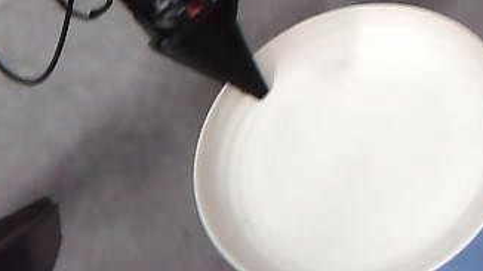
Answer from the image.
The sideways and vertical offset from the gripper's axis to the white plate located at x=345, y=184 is 1 inch to the right and 6 inches down.
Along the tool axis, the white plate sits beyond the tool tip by 10 inches.
